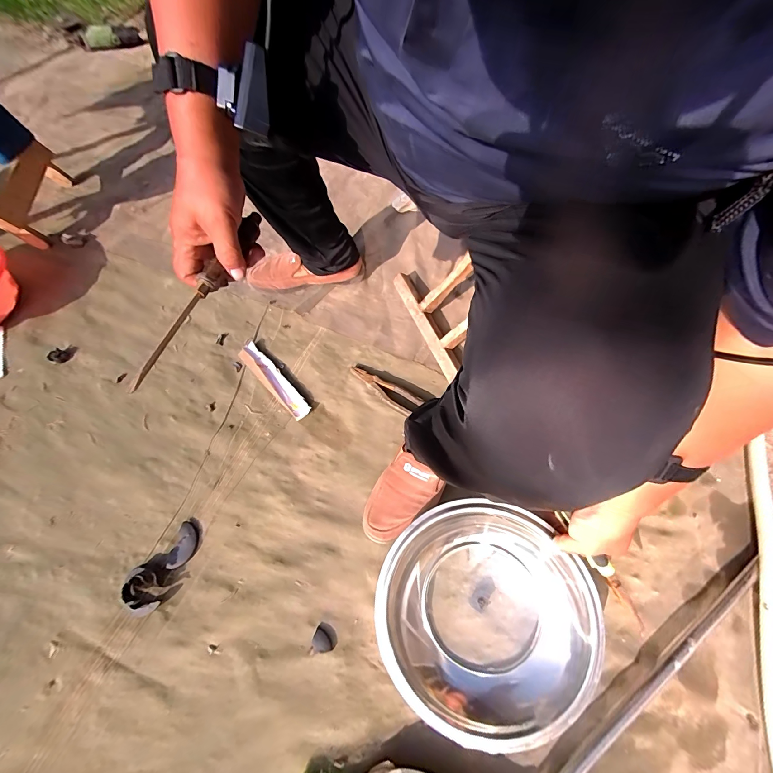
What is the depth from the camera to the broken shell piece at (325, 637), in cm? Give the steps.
Edge pixels: (323, 622), (323, 653)
True span parallel to the image plane ≈ 4.5 cm
Span in the image = 653 - 622 = 31 px
Focal length ≈ 350 px
Distance = focal length * true span / span in the image = 350 * 4.5 / 31 = 50.8 cm
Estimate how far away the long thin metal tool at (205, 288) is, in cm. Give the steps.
Edge pixels: (260, 215), (134, 392)
True span parallel to the image plane ≈ 22.2 cm
Span in the image = sqrt((260 - 134)^2 + (392 - 215)^2) = 217 px
Distance = focal length * true span / span in the image = 350 * 22.2 / 217 = 35.8 cm
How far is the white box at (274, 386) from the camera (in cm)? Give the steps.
Edge pixels: (243, 346), (306, 416)
True span parallel to the image plane ≈ 18.3 cm
Span in the image = sqrt((306 - 243)^2 + (416 - 346)^2) = 94 px
Distance = focal length * true span / span in the image = 350 * 18.3 / 94 = 68.1 cm
